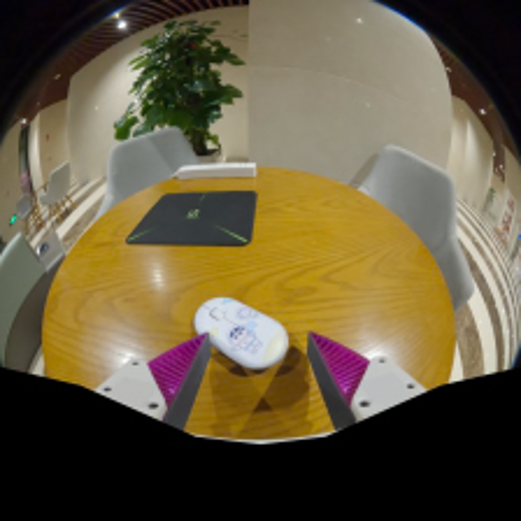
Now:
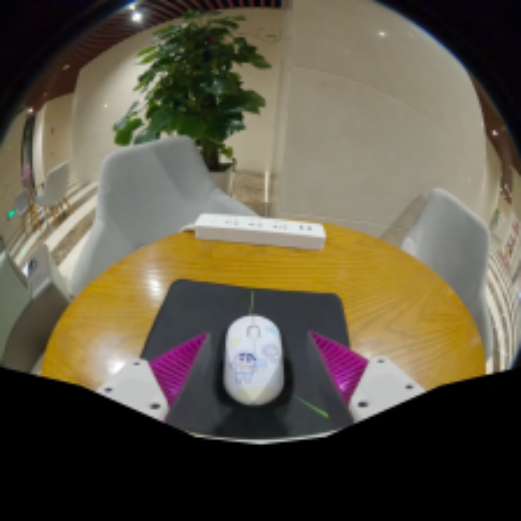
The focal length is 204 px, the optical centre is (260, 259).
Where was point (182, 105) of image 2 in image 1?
[171, 103]
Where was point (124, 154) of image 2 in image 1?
[126, 144]
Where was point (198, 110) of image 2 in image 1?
[185, 106]
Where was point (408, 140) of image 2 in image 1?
[354, 108]
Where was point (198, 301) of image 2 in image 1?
[175, 200]
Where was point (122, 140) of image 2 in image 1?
[121, 136]
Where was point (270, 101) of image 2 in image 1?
[254, 91]
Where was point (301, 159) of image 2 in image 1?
[261, 133]
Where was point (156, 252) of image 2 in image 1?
[155, 188]
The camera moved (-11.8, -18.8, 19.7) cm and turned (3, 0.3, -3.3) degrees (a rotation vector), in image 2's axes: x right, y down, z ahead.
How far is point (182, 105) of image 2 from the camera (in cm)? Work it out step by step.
Match in image 1: (171, 103)
Lens distortion: too large to triangulate
Estimated depth ≈ 97.5 cm
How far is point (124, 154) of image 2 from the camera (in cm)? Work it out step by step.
Match in image 1: (126, 144)
Lens distortion: too large to triangulate
Estimated depth ≈ 66.6 cm
